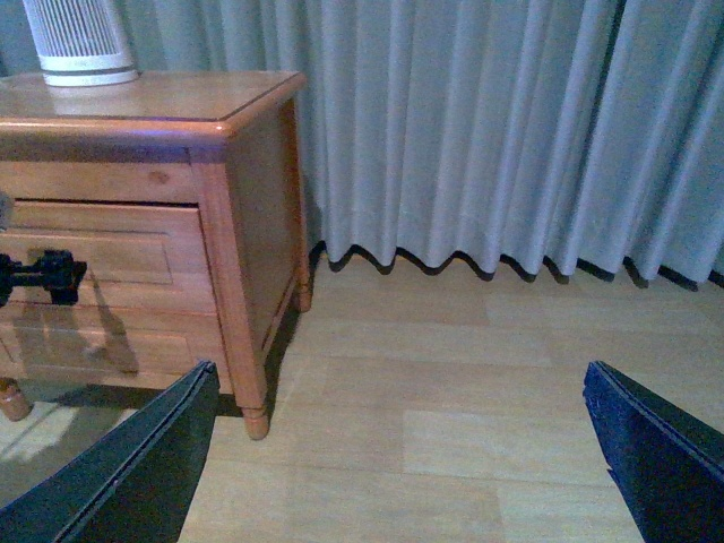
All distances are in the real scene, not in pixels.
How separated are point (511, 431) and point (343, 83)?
740mm

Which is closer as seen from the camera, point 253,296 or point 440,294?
point 253,296

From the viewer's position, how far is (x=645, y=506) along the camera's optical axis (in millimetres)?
83

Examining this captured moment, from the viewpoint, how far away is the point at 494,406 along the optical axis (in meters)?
0.790

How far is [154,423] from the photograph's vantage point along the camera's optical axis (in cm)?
7.8

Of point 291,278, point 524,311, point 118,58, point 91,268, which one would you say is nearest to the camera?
point 91,268

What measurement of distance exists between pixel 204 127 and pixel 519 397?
2.229 feet

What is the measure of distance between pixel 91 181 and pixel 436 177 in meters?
0.750

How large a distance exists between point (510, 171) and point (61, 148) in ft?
2.798

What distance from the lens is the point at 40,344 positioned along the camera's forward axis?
0.623 m

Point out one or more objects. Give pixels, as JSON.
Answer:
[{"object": "nightstand", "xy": [170, 113]}]

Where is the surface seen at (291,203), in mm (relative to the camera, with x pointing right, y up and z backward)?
(-126, 132, -803)

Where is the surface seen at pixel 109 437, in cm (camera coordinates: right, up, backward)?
(-4.2, -2.7, -7.5)

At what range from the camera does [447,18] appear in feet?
2.945

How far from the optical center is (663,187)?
1.041 metres

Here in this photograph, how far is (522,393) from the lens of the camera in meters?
0.818

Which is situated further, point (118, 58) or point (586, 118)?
point (586, 118)

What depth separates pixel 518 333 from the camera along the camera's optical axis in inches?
37.99
